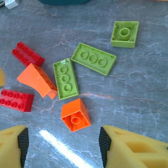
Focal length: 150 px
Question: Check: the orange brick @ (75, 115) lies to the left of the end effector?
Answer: no

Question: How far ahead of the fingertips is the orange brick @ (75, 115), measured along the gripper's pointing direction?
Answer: 9.3 centimetres

